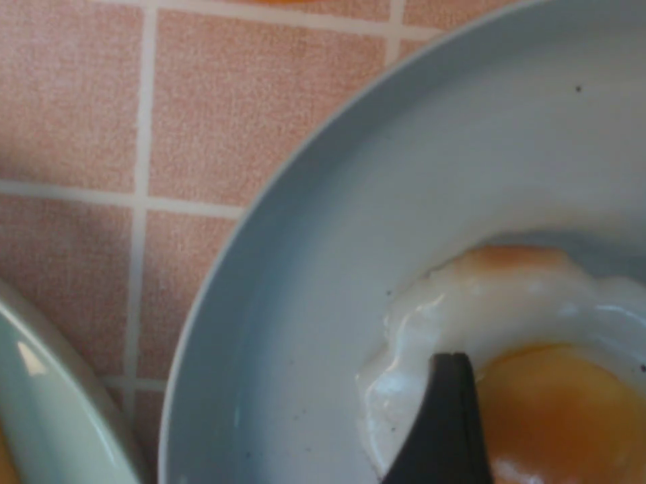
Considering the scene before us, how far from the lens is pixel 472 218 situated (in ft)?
0.408

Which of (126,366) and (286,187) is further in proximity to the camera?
(126,366)

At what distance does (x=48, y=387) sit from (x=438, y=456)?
3.48 inches

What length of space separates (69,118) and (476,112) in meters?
0.083

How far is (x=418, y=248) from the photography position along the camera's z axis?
0.126 m

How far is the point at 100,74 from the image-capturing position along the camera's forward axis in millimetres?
130

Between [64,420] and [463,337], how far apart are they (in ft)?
0.280

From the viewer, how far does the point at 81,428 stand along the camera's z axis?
0.133 m

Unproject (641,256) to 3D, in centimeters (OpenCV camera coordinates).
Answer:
(6.7, 0.3, 12.3)

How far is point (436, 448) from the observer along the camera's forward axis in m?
0.085

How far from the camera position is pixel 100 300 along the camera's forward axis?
0.137 meters

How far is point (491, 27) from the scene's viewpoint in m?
0.112

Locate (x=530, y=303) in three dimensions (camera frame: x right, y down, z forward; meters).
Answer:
(0.040, 0.012, 0.116)

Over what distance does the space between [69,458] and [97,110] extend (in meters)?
0.074

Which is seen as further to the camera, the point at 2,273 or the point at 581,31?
the point at 2,273

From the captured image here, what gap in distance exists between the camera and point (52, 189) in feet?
0.440

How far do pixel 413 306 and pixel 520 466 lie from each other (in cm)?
3.7

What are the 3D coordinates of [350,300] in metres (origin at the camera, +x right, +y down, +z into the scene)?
(0.006, 0.012, 0.129)

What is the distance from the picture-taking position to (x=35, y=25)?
0.426 ft
